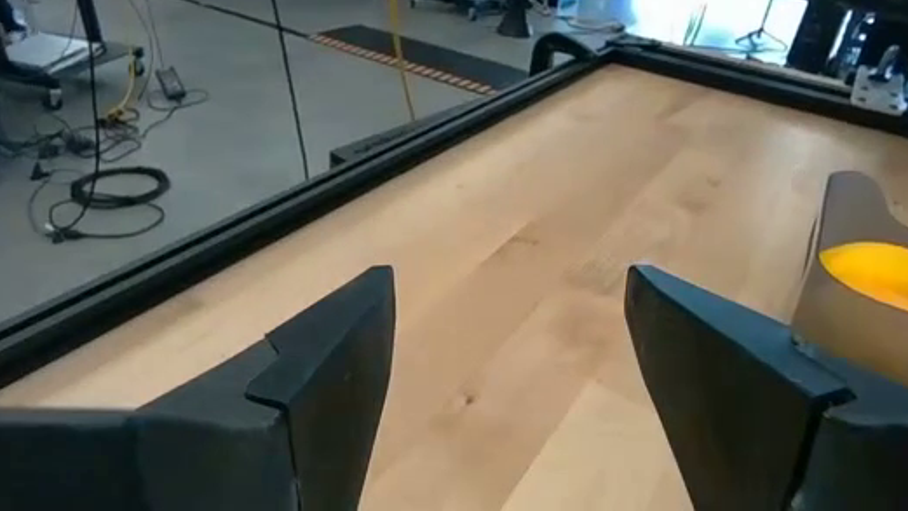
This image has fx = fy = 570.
Query: So is the yellow lemon at (880, 267) left of the fingers, or right of them?
Result: right
Query: how far is the yellow lemon at (880, 267) in front of gripper along the direction its pointing
Measure in inches. Just the number.
Result: 6.2
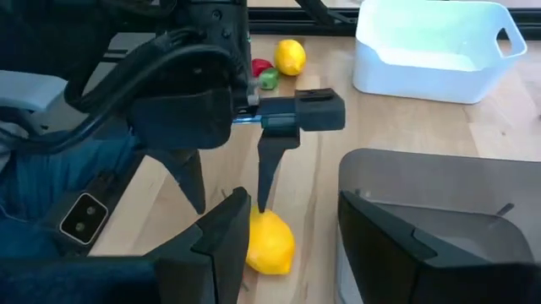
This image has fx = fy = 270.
Query: So is the yellow lemon at (271, 246) left of the fingers, or right of them?
Result: left
Query: how far is the yellow lemon at (271, 246) in front of gripper along the direction its pointing
Measure in inches. Just the number.
Result: 3.7
